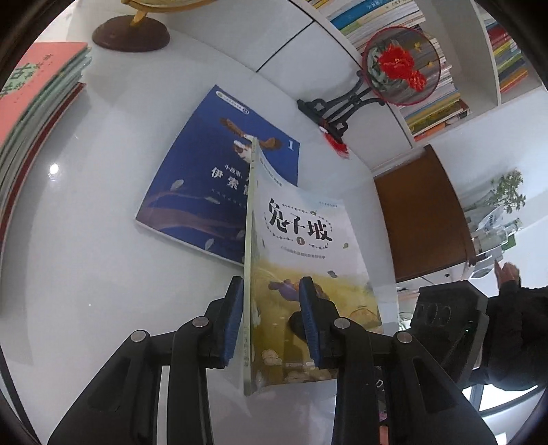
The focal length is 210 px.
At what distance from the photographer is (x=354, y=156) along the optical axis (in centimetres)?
55.0

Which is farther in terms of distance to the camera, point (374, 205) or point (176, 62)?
point (374, 205)

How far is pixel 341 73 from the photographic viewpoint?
33.7cm

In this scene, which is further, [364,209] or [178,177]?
[364,209]

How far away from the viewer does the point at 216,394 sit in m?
0.122

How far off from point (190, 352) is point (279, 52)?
453mm

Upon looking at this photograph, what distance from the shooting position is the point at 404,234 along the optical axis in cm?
50.5

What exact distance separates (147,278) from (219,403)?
11.2 centimetres

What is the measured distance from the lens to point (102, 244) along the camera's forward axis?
0.357ft

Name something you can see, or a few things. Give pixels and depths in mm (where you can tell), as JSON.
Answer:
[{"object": "blue book", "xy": [205, 178], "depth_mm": 186}, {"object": "white table", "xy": [86, 222]}, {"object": "rabbit book", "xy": [308, 260]}]

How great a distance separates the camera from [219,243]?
0.173 m

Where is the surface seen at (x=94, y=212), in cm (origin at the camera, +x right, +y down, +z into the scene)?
(-12.5, -1.2, 11.0)

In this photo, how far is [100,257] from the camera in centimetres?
10.5

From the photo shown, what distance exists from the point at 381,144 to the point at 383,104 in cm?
16.4

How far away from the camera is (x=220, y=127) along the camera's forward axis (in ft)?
0.730

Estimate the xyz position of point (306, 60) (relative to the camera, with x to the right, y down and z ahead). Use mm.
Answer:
(70, -334, 315)

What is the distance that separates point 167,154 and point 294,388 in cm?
25.8

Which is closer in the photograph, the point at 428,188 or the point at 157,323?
the point at 157,323
